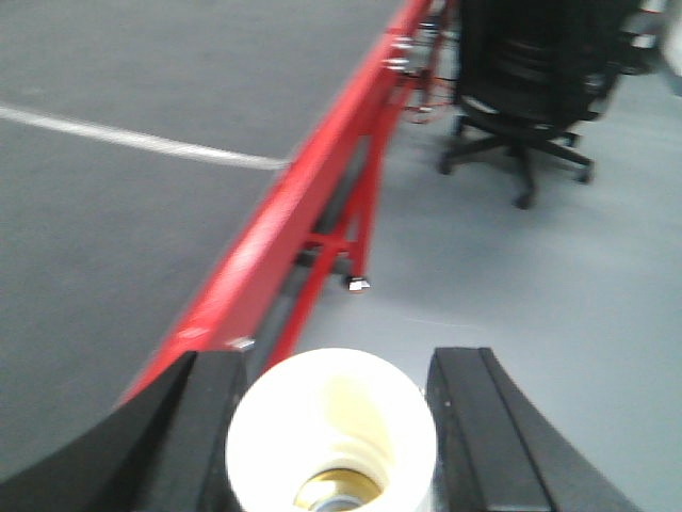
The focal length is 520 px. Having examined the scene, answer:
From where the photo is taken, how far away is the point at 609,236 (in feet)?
6.22

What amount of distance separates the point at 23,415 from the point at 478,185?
6.258 feet

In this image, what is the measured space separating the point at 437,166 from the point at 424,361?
0.99 meters

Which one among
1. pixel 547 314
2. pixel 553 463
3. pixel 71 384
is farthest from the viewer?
pixel 547 314

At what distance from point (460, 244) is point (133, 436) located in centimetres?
177.9

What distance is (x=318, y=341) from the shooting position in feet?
4.67

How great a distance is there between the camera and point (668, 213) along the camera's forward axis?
2.03m

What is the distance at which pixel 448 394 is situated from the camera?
0.313ft

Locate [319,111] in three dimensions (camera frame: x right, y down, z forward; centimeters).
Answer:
(-1.5, -19.2, 83.4)

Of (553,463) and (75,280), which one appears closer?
(553,463)

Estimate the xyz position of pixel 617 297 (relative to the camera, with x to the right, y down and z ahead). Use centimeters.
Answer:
(89.9, 20.1, 165.2)

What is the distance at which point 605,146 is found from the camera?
2408 mm

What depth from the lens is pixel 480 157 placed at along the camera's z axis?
225.0 cm

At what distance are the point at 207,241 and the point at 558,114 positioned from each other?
1.61m

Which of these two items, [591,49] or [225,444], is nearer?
[225,444]

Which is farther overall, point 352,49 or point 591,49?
point 591,49

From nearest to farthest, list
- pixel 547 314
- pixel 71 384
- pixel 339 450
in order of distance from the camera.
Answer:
pixel 339 450 < pixel 71 384 < pixel 547 314

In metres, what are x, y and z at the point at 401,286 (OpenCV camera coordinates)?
(0.223, 0.166, 1.615)

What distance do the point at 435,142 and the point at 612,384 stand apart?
125.5 centimetres

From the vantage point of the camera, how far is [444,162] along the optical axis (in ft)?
6.96

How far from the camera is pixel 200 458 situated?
0.270 ft

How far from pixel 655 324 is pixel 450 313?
2.013 ft

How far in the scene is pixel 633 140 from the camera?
97.65 inches
